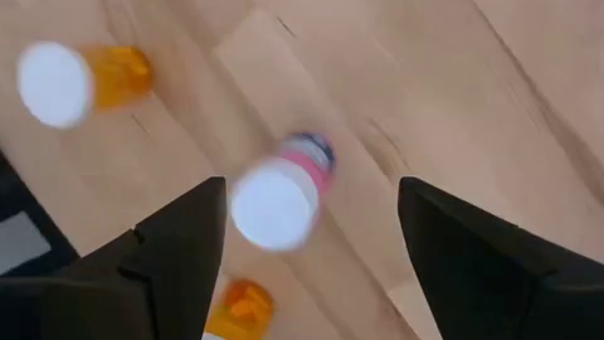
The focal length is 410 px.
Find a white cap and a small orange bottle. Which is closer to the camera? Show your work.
White cap: at (57, 81), depth ≈ 21.5 cm
Small orange bottle: at (238, 321), depth ≈ 25.6 cm
Compare the depths: 21.5 < 25.6
Answer: white cap
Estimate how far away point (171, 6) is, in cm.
25.9
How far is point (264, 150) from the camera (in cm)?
26.4
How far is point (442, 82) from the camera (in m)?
0.225
